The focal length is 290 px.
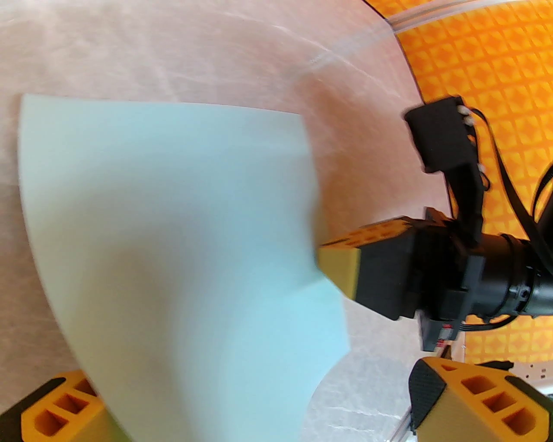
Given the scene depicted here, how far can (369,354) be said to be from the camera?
24.8 cm

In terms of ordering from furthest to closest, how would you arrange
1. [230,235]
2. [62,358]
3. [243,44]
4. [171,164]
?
[243,44] > [230,235] > [171,164] > [62,358]

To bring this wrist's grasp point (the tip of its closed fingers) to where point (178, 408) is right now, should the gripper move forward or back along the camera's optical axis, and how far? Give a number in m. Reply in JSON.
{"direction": "forward", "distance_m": 0.029}

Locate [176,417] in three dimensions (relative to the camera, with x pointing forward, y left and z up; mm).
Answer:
(119, 52, -97)

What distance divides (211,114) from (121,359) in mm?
140

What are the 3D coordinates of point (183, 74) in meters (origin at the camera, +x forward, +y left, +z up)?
(0.146, 0.055, 0.092)

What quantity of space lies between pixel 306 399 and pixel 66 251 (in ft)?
0.597

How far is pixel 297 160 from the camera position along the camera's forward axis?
0.205 meters

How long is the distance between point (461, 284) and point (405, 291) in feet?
0.144

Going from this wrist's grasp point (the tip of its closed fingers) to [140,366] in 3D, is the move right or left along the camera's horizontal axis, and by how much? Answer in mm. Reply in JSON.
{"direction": "left", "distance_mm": 39}

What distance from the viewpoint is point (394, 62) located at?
0.447 meters

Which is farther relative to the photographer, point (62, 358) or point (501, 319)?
point (501, 319)

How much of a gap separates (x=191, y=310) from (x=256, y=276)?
46 millimetres

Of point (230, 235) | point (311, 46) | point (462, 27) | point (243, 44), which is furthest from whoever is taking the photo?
point (462, 27)

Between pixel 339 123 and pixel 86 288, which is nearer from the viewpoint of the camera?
pixel 86 288

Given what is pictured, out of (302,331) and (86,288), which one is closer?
(86,288)

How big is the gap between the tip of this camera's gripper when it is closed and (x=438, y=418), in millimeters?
63

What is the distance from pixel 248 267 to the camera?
16.5 cm

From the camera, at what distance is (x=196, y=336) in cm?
13.6

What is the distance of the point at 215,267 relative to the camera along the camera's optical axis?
0.150 m

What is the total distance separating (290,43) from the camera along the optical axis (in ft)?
0.730

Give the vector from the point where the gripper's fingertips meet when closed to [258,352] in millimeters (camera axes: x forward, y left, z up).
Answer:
(70, 6, -27)

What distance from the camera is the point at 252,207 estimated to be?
0.565 feet

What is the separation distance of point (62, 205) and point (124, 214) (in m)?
0.031

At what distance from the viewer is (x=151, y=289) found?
124 millimetres

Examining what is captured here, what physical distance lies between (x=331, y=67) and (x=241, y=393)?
29.9 centimetres

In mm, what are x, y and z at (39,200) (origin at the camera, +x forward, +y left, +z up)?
(90, 101, 13)
